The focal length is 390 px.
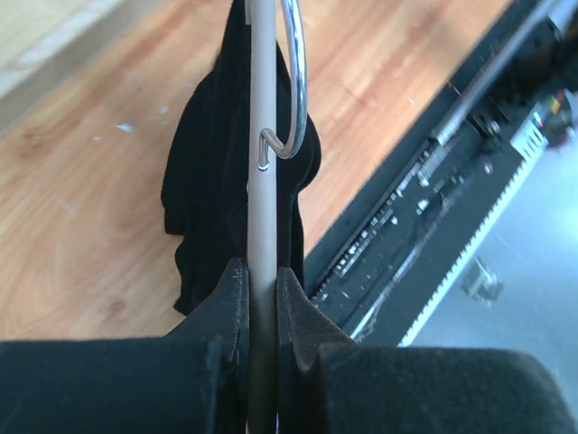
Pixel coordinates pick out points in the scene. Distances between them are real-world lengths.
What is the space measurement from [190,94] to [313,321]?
0.353m

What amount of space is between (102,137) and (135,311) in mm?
168

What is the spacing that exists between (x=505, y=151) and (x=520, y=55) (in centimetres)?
12.3

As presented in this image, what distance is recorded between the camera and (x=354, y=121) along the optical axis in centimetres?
45.1

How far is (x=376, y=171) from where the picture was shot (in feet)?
1.510

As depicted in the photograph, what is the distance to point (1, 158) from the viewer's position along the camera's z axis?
0.334 m

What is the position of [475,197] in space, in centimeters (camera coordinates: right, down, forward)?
(23.2, -2.4, 49.6)

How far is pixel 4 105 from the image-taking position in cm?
30.6

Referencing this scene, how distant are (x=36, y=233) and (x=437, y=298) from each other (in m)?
0.433

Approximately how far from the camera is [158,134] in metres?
0.380

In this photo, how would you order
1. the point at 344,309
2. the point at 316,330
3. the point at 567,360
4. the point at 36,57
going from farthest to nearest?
the point at 567,360, the point at 344,309, the point at 36,57, the point at 316,330

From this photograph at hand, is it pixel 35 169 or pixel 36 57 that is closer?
pixel 36 57

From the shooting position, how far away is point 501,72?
0.516 meters

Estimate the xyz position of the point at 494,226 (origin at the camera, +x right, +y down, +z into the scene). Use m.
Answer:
(0.260, 0.012, 0.504)

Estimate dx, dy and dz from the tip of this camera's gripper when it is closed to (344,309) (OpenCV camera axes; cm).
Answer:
(6.9, 8.2, 28.4)

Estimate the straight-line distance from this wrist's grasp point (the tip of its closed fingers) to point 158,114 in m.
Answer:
0.288

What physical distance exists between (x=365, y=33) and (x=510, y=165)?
0.252 metres

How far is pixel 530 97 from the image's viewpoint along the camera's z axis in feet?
1.688

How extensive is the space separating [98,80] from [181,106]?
0.264 ft

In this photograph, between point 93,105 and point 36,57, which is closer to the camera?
point 36,57

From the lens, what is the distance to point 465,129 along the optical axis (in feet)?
1.644

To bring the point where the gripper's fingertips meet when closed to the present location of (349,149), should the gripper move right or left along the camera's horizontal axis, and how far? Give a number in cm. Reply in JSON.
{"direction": "right", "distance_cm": 7.7}

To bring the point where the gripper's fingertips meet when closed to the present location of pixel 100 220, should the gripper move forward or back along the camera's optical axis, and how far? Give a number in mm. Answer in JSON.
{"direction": "forward", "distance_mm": 210}

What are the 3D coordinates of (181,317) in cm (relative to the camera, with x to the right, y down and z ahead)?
(-10.7, 9.9, 37.8)

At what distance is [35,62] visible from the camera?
0.302 meters

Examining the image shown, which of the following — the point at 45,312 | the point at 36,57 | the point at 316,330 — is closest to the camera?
the point at 316,330

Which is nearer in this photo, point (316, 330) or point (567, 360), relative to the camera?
point (316, 330)
